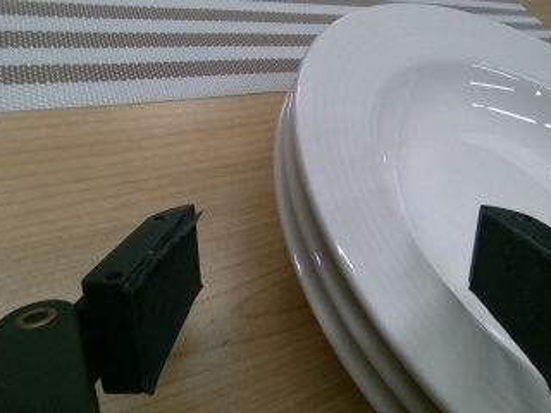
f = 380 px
**If I'm looking through this camera, how far away is the plates at 419,214?
A) 11.0 in
B) 5.6 in**
B

**The surface at 183,73 or the surface at 217,377: which one is nearer the camera?
A) the surface at 217,377
B) the surface at 183,73**
A

**Tell me if the surface at 305,338 is nearer to the camera than 10 in.
A) No
B) Yes**
B

**What's the distance from my viewpoint to the surface at 2,38?
A) 9.3 in
B) 6.4 in**
B

**what is distance of the surface at 508,31 to the camera
A) 15.1 in
B) 7.2 in
C) 66.7 in
D) 31.7 in**
B

